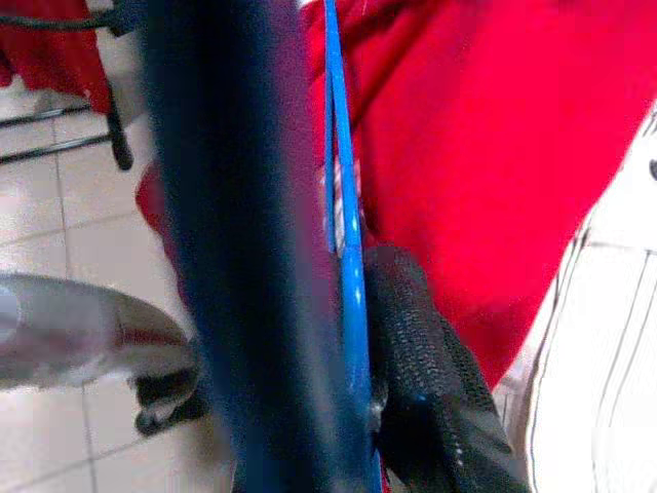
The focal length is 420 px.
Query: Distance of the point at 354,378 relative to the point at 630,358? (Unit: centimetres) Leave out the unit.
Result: 18.9
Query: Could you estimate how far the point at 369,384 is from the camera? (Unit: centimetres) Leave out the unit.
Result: 6.1
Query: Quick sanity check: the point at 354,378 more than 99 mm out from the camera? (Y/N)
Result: N
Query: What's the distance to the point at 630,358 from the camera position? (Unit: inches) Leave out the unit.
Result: 7.5
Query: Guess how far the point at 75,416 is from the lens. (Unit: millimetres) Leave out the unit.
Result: 768
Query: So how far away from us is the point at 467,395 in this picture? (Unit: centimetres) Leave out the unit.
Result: 5.9
